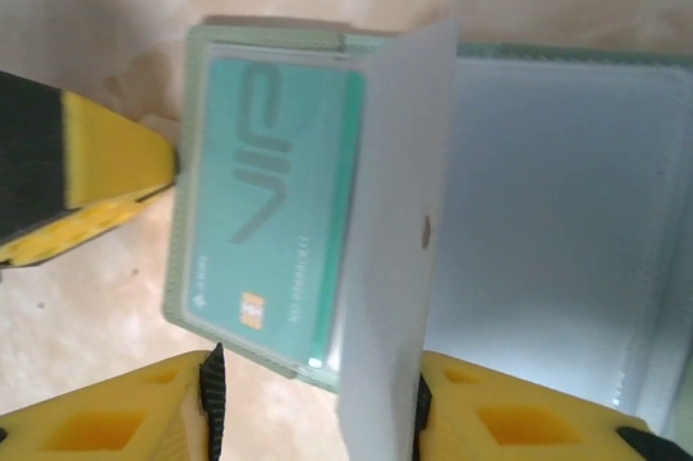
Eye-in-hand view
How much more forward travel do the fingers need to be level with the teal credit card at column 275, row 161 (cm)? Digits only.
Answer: 6.8
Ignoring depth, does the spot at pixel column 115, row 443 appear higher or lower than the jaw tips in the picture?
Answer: lower
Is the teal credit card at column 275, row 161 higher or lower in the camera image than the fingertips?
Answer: higher
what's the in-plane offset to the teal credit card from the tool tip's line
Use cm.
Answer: 1.0 to the left; 1.4 up
